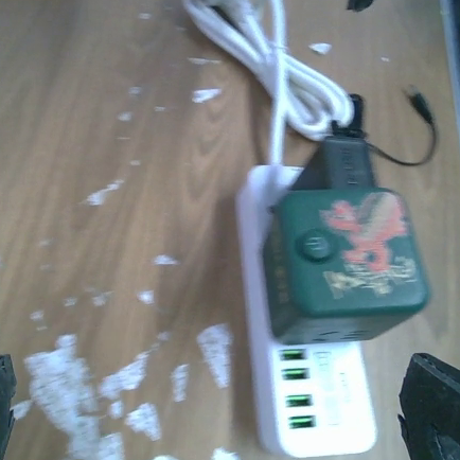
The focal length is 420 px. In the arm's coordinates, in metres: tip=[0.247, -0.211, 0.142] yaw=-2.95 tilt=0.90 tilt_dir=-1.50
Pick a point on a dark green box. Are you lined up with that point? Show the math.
Dark green box: at (342, 261)
Where the gripper would land if lowered straight down: (167, 412)
Error right in the image ≈ 0.062 m
Error up in the image ≈ 0.050 m
Image right, in the arm's axes = (cos(yaw), sin(yaw)) = (cos(-2.95), sin(-2.95)) = (-0.982, -0.190)
Image up, in the arm's axes = (-sin(yaw), cos(yaw)) = (0.190, -0.982)
Move = error right × image right + error up × image up = 0.062 × (-0.982, -0.190) + 0.050 × (0.190, -0.982) = (-0.051, -0.061) m
New position = tip + move = (0.247, -0.211) + (-0.051, -0.061) = (0.196, -0.272) m
Distance to move = √((-0.051)² + (-0.061)²) = 0.080 m
Lined up (within 0.02 m)? 0.080 ≥ 0.02, so no
